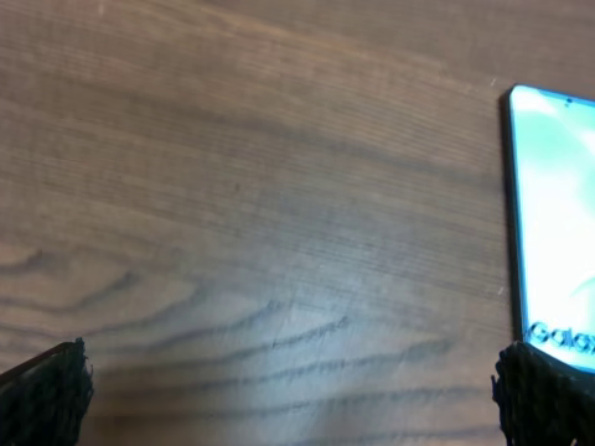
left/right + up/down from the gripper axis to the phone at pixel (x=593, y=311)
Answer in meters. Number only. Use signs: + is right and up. [+0.147, -0.047]
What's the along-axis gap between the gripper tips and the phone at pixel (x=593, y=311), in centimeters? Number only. 7.9
